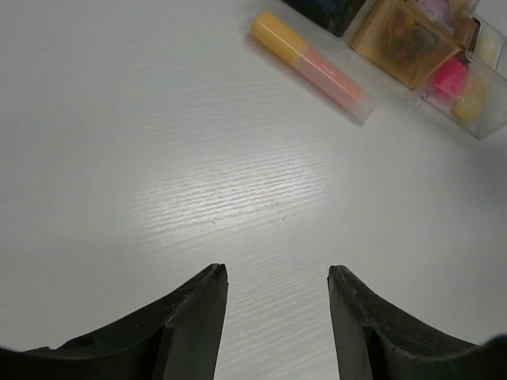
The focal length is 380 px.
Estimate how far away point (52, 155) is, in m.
0.230
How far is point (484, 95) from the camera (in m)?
0.317
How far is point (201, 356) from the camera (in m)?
0.111
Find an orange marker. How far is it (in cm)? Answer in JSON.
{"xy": [270, 30], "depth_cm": 29.0}
